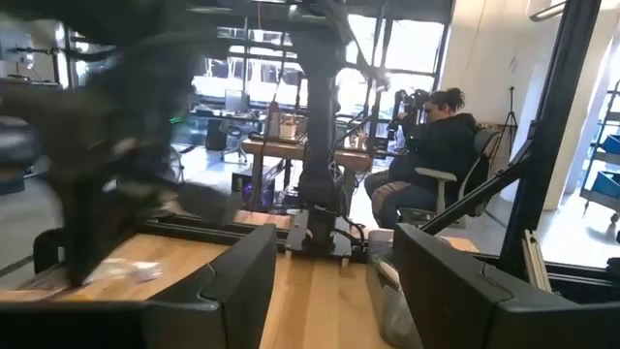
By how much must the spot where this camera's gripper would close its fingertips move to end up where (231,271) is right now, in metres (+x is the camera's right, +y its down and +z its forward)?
(-0.028, 0.002, -0.041)

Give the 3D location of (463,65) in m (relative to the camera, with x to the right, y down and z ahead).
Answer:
(1.953, -1.444, 4.014)

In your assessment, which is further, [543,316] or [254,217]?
[254,217]

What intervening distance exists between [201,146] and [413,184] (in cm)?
342.9

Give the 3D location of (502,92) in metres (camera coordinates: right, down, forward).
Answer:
(2.434, -1.086, 3.977)

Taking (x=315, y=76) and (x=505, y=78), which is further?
(x=505, y=78)

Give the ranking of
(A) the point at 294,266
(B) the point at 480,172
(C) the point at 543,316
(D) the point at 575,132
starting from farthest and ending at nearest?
(D) the point at 575,132, (B) the point at 480,172, (A) the point at 294,266, (C) the point at 543,316

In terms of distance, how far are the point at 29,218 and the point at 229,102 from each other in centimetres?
262.2

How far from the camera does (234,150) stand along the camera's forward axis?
4495mm

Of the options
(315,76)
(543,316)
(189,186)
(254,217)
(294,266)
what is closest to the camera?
(543,316)

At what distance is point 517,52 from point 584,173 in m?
1.651

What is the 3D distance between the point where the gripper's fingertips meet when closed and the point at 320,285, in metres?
0.436

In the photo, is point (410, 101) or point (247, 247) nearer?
point (247, 247)

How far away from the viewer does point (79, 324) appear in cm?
3.4

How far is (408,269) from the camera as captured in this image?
0.093m

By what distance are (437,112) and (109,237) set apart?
213.1 cm

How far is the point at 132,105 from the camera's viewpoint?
208 mm

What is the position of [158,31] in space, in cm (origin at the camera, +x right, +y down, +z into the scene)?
(-10.6, -10.1, 21.5)

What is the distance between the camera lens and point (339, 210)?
601 millimetres

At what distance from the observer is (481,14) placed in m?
3.874

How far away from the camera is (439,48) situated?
412.7cm

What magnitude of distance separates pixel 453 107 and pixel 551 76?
167.4cm

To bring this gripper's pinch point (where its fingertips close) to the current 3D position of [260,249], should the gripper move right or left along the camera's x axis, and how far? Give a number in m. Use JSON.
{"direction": "left", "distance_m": 0.024}

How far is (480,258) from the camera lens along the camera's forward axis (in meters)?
0.604

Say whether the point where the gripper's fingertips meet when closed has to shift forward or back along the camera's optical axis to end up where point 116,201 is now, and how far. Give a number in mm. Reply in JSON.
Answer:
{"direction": "forward", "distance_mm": 105}

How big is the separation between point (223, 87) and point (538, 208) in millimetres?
4384

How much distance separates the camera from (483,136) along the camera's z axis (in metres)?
1.985
